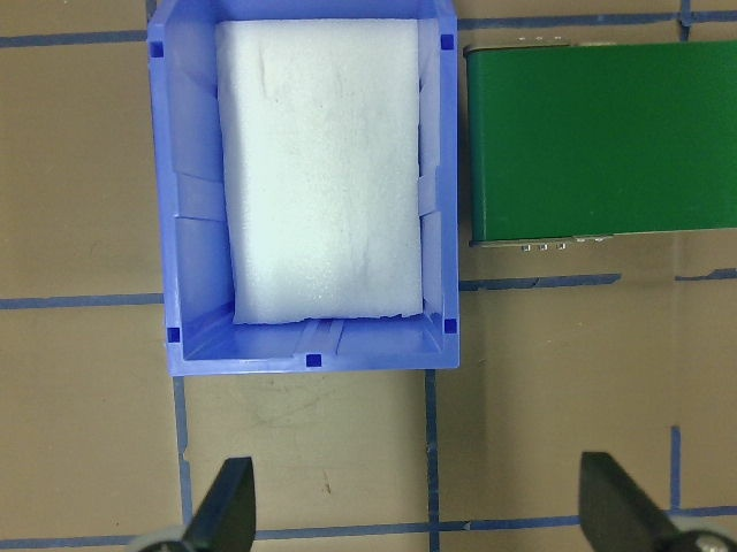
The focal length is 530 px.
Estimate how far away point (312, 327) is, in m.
0.453
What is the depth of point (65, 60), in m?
0.482
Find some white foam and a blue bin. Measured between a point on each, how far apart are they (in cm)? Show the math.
White foam: at (318, 94), depth ~ 45.8 cm
Blue bin: at (205, 344), depth ~ 40.4 cm
Gap in the image plane ~ 22.2 cm
Depth gap = 45.8 - 40.4 = 5.4 cm
Total distance = sqrt(gap in the image plane**2 + depth gap**2) = sqrt(22.2**2 + 5.4**2) = 22.8 cm
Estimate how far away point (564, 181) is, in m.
0.428
